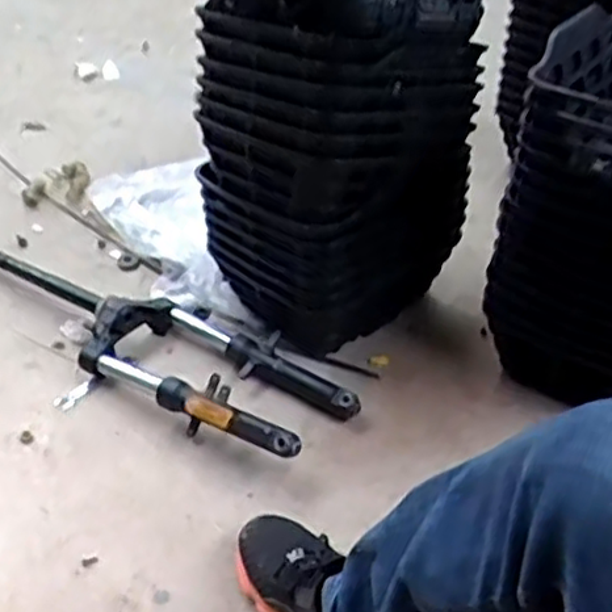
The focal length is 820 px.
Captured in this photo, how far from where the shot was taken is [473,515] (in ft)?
1.78

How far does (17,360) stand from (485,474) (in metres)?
0.83

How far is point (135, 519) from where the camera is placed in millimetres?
971

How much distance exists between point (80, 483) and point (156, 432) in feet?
0.40

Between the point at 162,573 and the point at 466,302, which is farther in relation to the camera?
the point at 466,302

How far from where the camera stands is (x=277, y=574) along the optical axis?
807 mm

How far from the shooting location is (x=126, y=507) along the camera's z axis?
985 mm

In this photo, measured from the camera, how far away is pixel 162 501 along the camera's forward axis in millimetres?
995

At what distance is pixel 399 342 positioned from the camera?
1.23m

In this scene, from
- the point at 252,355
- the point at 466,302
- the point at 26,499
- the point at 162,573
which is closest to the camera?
the point at 162,573

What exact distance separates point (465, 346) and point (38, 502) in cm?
64.4

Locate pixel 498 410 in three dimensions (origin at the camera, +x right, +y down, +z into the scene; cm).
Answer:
(26.2, 14.2, 109.5)

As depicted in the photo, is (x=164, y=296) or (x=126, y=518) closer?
(x=126, y=518)

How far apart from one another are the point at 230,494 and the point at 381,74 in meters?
0.55

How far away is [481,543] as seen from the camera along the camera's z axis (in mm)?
534

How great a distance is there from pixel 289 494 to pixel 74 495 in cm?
26.7

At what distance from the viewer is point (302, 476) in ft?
3.33

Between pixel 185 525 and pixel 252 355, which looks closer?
pixel 185 525

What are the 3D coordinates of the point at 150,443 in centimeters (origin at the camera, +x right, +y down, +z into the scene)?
(-20.5, 18.1, 107.4)

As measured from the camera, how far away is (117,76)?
2083mm

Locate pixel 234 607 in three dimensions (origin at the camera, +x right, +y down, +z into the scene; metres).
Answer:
(-0.078, 0.323, 0.852)

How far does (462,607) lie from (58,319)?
0.86 m

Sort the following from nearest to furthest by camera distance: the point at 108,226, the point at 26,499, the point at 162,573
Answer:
1. the point at 162,573
2. the point at 26,499
3. the point at 108,226
